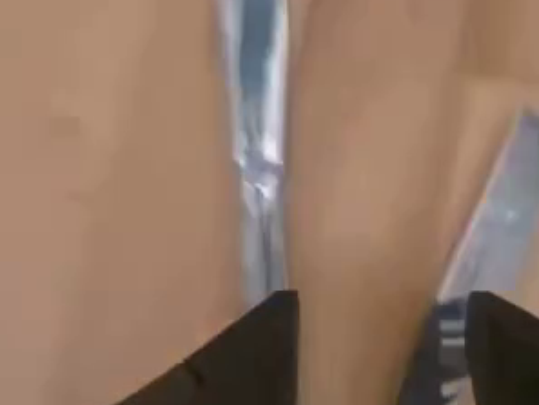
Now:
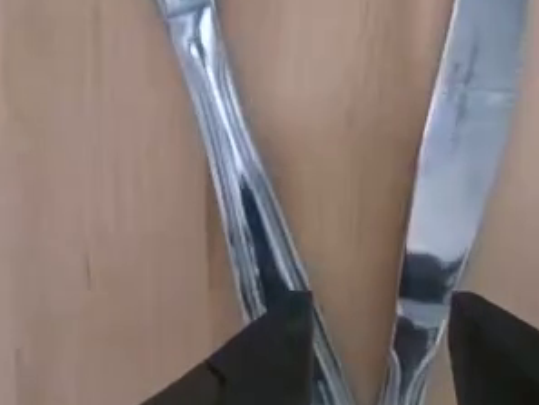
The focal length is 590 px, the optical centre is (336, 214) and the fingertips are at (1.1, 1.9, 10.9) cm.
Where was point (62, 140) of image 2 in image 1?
[128, 245]
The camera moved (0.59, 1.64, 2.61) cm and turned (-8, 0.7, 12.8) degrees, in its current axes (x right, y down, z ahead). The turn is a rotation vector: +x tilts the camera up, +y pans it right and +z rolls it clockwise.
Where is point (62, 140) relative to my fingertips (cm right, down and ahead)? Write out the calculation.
In image 1: (128, 245)
Lens distortion: small
Corrected for the turn = (128, 245) rotated by (8, -0.7, -12.8) degrees = (123, 209)
Disparity in y = 209 - 140 = 69 px
Pixels from centre = 209 - 214 = -5 px
Depth = (focal length × move down - pixels from centre × move ahead) / disparity = (590 × 1.64 - (-5) × 2.61) / 69 = (967.6 - (-13.05)) / 69 = 980.65 / 69 = 14.2 cm
Right of the camera = (x - centre x) × depth / focal length = (62 - 336) × 14.2 / 590 = -6.6 cm
Down from the camera = (y - centre y) × depth / focal length = (140 - 214) × 14.2 / 590 = -1.8 cm
Offset = (right, down, depth) - fingertips = (-6.6, -1.8, 14.2) - (1.1, 1.9, 10.9) = (-7.7, -3.7, 3.3) cm
Would closing now pinch that exact spot? no
